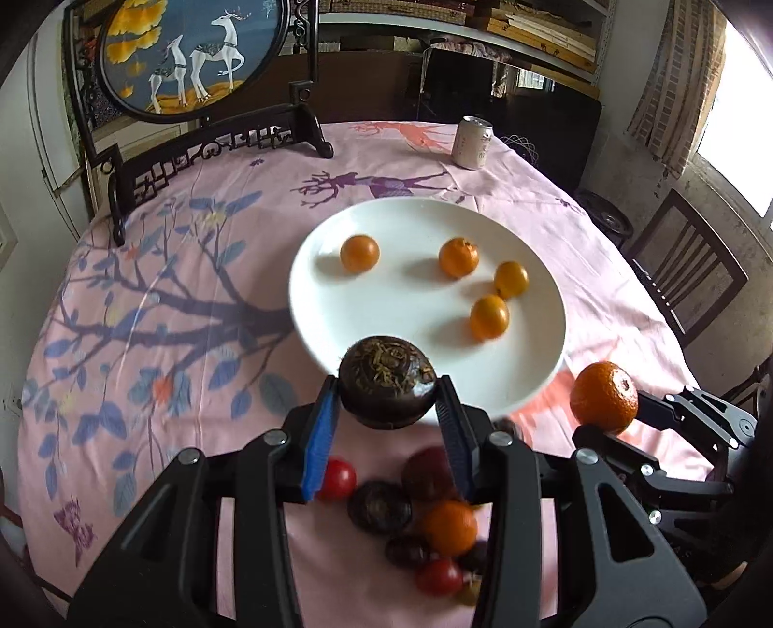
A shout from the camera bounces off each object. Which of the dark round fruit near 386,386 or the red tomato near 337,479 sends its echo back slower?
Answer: the red tomato
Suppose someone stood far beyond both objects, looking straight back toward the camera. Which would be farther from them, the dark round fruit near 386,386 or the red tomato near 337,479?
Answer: the dark round fruit
